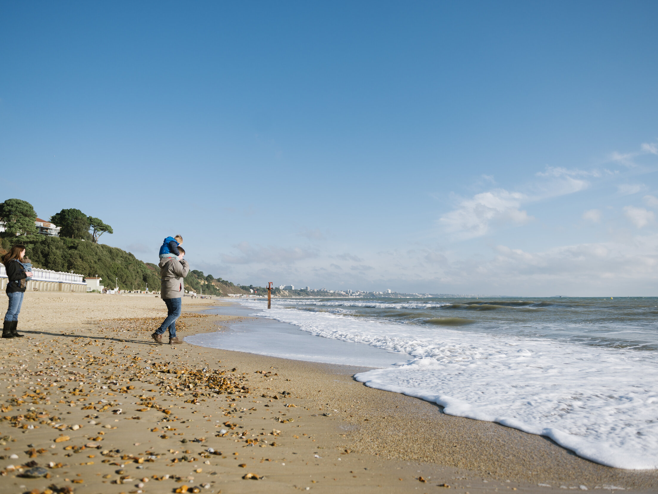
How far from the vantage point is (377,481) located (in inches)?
99.9

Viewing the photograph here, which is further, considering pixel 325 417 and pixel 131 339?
pixel 131 339

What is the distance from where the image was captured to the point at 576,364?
6.82 meters

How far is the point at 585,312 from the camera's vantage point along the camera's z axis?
24.3 metres

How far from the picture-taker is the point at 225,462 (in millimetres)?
2635

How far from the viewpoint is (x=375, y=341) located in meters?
10.5

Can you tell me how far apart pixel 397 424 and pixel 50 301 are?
1069 inches

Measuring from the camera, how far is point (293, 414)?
12.7 ft

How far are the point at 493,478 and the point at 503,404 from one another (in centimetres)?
196

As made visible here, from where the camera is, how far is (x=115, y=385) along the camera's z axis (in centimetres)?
437

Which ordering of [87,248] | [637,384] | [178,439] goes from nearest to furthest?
[178,439], [637,384], [87,248]

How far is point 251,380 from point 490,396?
3.18 meters

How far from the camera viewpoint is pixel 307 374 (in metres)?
5.90

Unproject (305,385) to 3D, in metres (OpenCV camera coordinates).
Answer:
(-0.32, 1.92, 5.17)

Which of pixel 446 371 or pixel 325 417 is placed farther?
pixel 446 371

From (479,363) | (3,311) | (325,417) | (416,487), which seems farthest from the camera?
(3,311)

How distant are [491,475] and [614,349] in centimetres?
843

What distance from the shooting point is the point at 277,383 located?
17.0 ft

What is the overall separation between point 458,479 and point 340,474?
0.84 m

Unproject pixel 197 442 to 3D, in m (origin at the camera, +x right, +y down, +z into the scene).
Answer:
(-1.02, 1.51, 2.92)

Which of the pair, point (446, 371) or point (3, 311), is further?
point (3, 311)

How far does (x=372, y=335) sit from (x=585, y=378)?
6733 mm

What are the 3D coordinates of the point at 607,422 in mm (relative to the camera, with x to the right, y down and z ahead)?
(2873, 1812, 3780)
